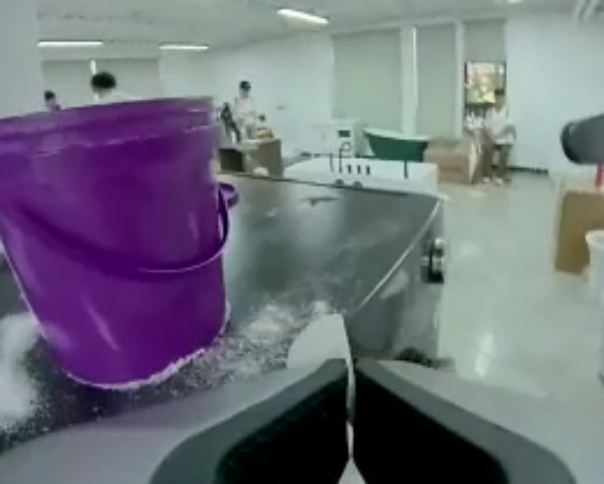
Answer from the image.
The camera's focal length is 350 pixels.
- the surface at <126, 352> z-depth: 20 cm
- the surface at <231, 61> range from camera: 445 cm
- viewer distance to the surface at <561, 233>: 225 cm
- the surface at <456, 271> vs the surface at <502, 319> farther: the surface at <456, 271>
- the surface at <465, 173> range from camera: 448 cm
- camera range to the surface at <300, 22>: 425 cm
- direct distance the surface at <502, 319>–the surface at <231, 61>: 449 cm
